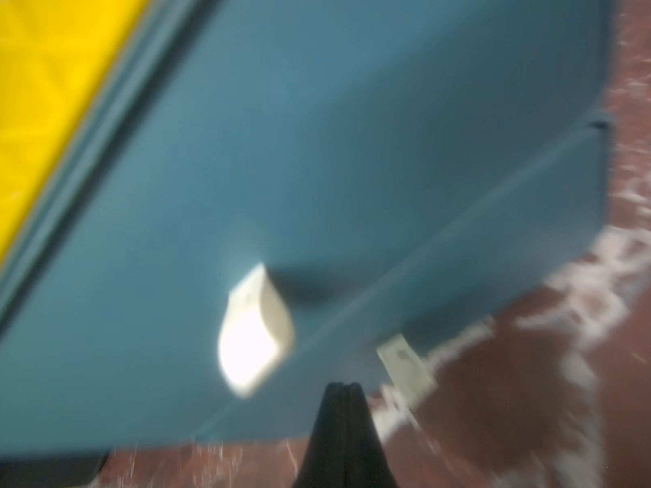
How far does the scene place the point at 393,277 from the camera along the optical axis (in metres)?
0.084

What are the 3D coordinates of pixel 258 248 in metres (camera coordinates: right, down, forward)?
(-0.015, 0.001, 0.063)

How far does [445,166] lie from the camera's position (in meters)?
0.061

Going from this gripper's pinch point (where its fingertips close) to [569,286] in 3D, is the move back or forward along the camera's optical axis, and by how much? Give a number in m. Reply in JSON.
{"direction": "forward", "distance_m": 0.019}

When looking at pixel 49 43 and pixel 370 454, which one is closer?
pixel 49 43

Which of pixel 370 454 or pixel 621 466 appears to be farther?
pixel 621 466

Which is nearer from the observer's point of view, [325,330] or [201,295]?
[201,295]

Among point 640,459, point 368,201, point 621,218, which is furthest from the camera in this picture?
point 621,218

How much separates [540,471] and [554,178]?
103 mm

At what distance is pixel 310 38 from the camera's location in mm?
40

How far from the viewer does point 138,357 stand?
0.078 m

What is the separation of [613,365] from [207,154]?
14.9 centimetres

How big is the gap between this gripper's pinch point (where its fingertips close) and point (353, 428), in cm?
2.4

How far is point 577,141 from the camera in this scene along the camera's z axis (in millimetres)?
66

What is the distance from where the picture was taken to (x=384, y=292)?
0.089m

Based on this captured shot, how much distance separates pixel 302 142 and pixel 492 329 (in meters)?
0.128

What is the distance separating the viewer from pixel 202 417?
0.112 metres

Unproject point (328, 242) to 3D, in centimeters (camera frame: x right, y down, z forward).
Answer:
(0.1, 0.0, 6.7)

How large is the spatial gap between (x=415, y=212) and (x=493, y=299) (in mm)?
77

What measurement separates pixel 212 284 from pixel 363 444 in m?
0.051

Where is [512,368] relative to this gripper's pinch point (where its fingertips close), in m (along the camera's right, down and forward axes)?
(0.077, 0.002, 0.022)

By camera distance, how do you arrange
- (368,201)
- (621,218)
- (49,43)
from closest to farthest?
(49,43) < (368,201) < (621,218)

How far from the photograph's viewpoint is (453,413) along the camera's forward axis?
0.415ft

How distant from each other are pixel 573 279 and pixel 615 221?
3.0 centimetres

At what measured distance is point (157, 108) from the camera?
0.042 m

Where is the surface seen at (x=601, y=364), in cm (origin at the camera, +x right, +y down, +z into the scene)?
(10.6, 4.3, 10.0)

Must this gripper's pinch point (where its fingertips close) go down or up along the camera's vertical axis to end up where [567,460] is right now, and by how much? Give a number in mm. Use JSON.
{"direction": "down", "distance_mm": 25}
